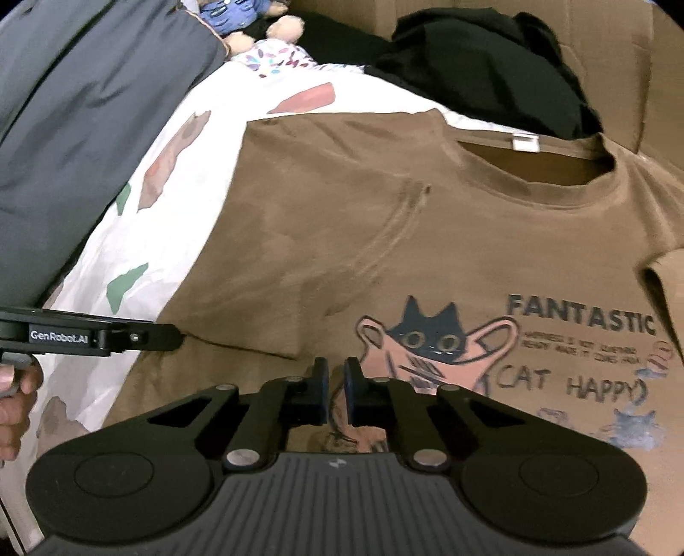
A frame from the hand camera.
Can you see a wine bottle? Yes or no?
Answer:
No.
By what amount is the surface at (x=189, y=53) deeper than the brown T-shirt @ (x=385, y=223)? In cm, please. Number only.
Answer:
9.2
